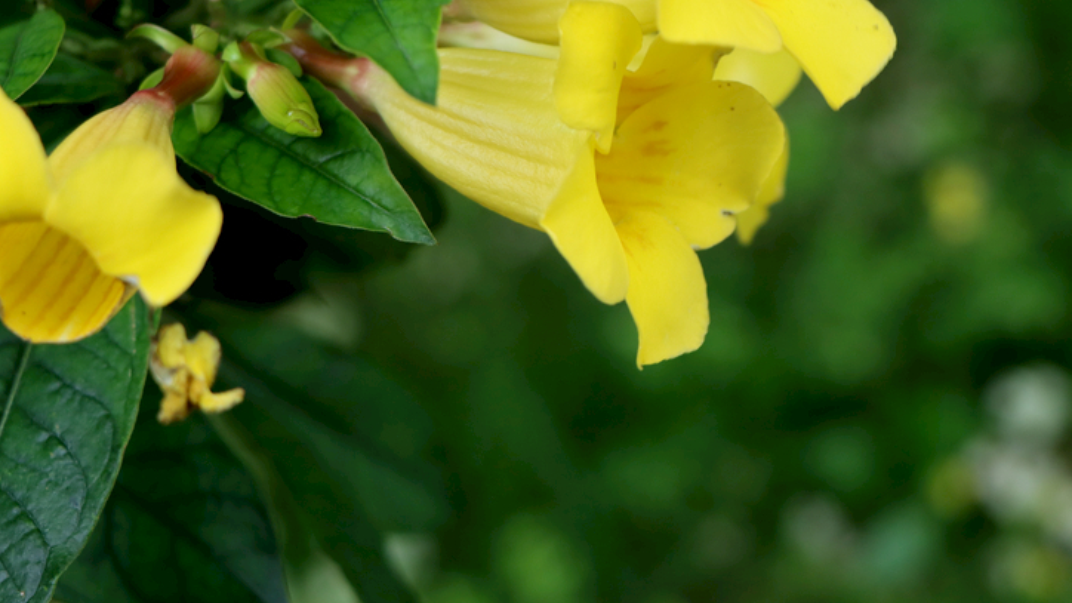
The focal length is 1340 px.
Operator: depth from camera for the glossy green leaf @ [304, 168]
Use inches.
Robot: 6.5
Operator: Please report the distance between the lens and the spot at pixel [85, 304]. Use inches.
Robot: 6.5
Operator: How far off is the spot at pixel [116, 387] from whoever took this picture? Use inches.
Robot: 6.8
